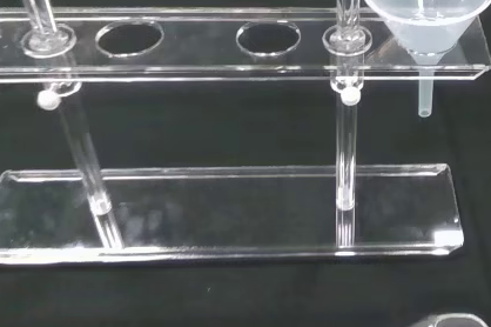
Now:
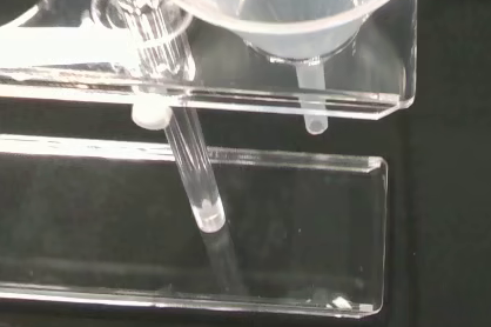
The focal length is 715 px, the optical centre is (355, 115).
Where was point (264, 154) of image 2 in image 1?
[370, 167]
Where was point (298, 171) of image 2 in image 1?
[392, 177]
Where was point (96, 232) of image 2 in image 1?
[272, 216]
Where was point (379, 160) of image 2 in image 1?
[444, 166]
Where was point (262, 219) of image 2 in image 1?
[375, 203]
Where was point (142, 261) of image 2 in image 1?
[305, 230]
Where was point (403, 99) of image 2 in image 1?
[484, 65]
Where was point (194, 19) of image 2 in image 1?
[371, 42]
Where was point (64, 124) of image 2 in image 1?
[234, 161]
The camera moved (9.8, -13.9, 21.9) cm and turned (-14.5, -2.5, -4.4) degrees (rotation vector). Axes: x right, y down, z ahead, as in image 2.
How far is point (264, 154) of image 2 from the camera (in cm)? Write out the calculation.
Same point in image 1: (370, 167)
Lens distortion: small
With the camera's turn undone = (370, 167) rotated by (14.5, 2.5, 4.4) degrees = (405, -13)
Disparity in y = -13 - 154 = -167 px
Pixels from centre = -13 - 115 = -128 px
Depth = (focal length * move down - pixels from centre * move ahead) / disparity = (715 * (-13.9) - (-128) * 21.9) / (-167) = (-9938.5 - (-2803.2)) / (-167) = -7135.3 / (-167) = 42.7 cm
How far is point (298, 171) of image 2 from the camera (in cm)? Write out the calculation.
Same point in image 1: (392, 177)
Lens distortion: small
With the camera's turn undone = (392, 177) rotated by (14.5, 2.5, 4.4) degrees = (426, -1)
Disparity in y = -1 - 171 = -172 px
Pixels from centre = -1 - 115 = -116 px
Depth = (focal length * move down - pixels from centre * move ahead) / disparity = (715 * (-13.9) - (-116) * 21.9) / (-172) = (-9938.5 - (-2540.4)) / (-172) = -7398.1 / (-172) = 43.0 cm
